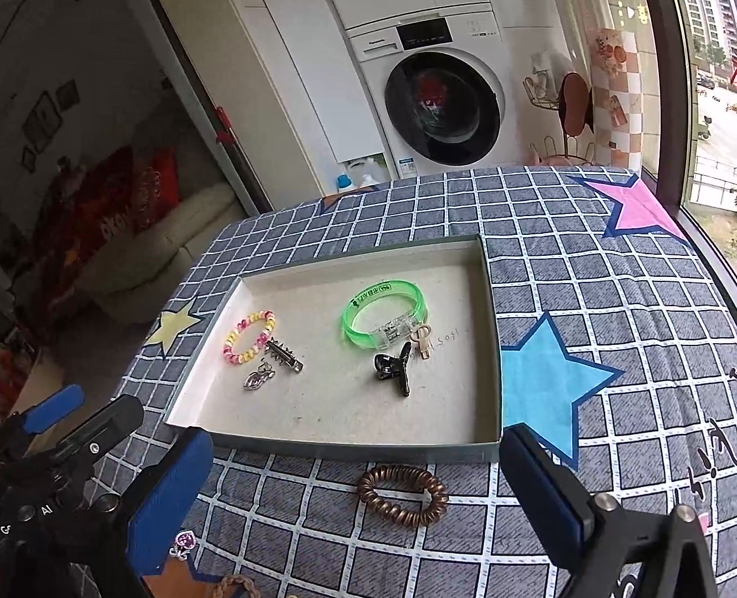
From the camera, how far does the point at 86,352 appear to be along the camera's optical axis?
5.662 feet

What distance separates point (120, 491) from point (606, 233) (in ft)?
2.018

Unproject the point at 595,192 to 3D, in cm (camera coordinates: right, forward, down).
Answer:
(30.8, 37.3, -15.3)

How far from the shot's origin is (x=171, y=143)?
1.460m

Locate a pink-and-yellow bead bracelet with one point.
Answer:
(248, 336)

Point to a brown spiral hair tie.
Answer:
[402,495]

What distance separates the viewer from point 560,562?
0.054 meters

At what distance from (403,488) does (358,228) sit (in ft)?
1.139

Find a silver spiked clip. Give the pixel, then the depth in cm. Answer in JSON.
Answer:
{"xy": [284, 356], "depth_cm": 31.2}

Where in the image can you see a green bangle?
(384,313)

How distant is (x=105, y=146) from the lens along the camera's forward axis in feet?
6.372

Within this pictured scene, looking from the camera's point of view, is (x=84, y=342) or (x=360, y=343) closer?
(x=360, y=343)

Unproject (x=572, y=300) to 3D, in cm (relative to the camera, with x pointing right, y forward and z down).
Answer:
(18.4, 26.7, -0.2)

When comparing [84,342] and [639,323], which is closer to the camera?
[639,323]

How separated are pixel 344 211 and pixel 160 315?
34.4 centimetres

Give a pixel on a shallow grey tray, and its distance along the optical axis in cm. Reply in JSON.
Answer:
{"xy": [364, 446], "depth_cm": 19.7}

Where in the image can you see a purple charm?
(183, 541)

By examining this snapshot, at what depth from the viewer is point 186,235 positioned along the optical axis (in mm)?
1132

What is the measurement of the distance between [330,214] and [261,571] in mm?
478

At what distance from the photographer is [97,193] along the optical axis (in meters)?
1.694

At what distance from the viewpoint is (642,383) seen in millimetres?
189

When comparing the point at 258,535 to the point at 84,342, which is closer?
the point at 258,535

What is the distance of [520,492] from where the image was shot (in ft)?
0.270
